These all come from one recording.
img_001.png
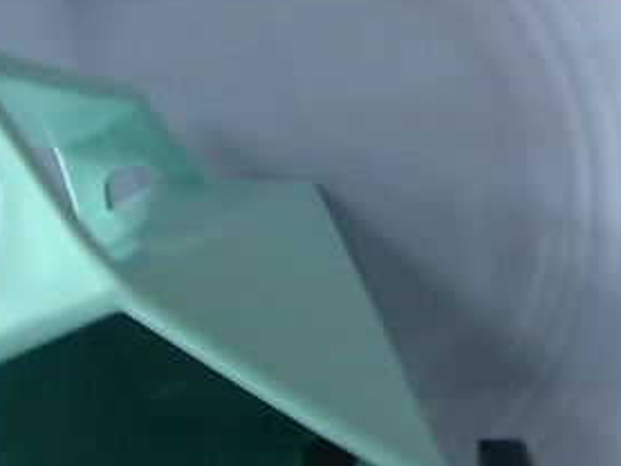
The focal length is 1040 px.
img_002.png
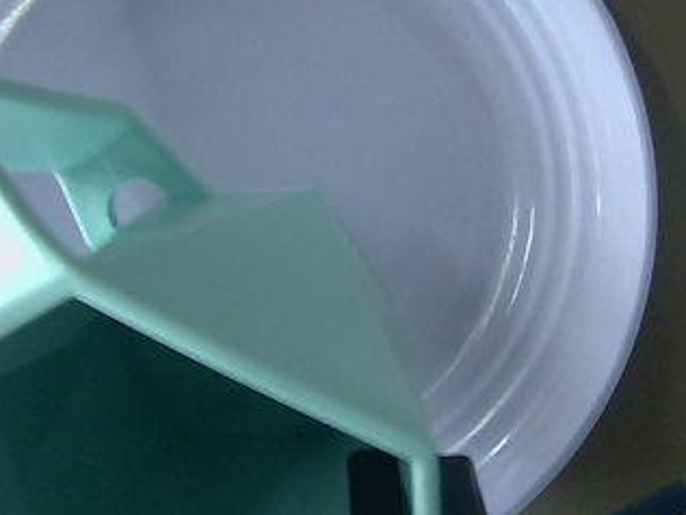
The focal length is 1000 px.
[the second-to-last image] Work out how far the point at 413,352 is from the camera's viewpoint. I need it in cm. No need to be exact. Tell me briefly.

23 cm, roughly.

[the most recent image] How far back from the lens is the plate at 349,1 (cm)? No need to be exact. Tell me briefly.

24 cm, roughly.

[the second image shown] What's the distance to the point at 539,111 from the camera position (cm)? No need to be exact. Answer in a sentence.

That's 24 cm.

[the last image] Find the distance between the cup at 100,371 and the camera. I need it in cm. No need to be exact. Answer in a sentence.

I'd say 21 cm.

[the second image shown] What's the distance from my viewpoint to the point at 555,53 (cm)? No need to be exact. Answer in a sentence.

The camera is 23 cm from the point at 555,53.

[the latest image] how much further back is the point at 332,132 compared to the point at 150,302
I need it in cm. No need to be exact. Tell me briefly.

Something like 12 cm.

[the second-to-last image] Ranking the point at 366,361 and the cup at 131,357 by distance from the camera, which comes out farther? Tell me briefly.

Looks like the cup at 131,357.

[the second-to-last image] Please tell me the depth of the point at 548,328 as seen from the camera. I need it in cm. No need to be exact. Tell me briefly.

Depth: 22 cm.

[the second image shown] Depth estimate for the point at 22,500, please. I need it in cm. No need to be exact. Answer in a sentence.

It's 17 cm away.

